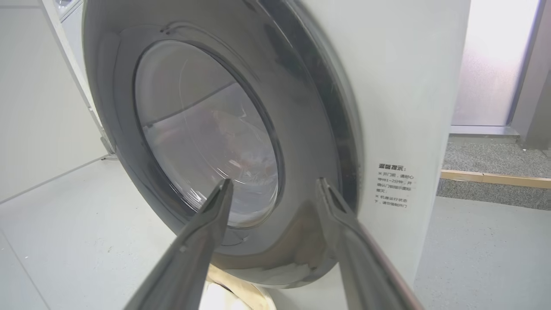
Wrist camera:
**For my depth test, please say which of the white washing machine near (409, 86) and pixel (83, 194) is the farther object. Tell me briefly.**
Pixel (83, 194) lies farther out.

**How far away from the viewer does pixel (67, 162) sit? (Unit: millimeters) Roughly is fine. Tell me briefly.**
Its depth is about 1341 mm.

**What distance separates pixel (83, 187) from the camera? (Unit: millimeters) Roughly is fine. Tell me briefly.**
Close to 1220 mm.

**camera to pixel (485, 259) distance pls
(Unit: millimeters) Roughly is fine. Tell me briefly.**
About 493 mm.

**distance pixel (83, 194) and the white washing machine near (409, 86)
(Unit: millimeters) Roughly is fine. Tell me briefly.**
Estimated: 1548 mm.

